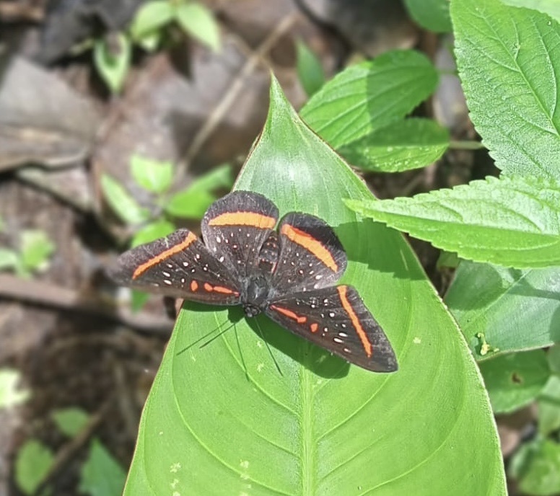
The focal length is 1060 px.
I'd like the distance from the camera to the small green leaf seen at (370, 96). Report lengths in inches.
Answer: approx. 5.3 in
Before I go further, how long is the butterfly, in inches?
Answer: approx. 1.3 in
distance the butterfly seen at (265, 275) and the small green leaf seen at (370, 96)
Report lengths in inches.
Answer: approx. 1.1 in
